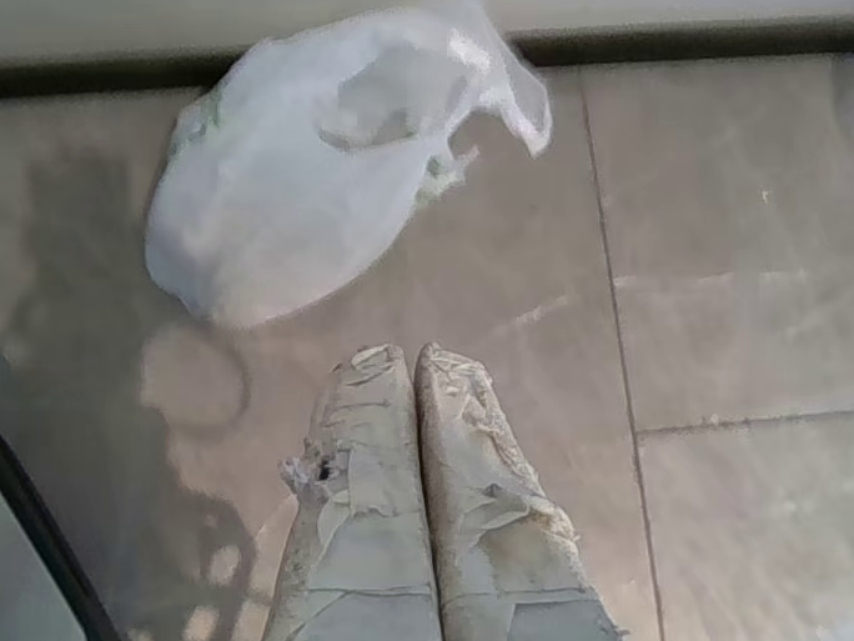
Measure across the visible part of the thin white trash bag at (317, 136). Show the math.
True span ≈ 15.2 cm
Edge pixels: (256, 45), (390, 244)
Span in the image = √((390 − 256)² + (244 − 45)²) = 240 px
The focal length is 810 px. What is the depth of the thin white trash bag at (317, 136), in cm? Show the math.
Depth = focal length × true span ÷ span in the image = 810 × 15.2 ÷ 240 = 51.3 cm
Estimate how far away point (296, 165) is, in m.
0.521
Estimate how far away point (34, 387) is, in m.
0.718
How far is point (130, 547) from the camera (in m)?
0.705
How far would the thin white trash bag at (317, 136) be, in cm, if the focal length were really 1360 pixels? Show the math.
Depth = focal length × true span ÷ span in the image = 1360 × 15.2 ÷ 240 = 86.1 cm
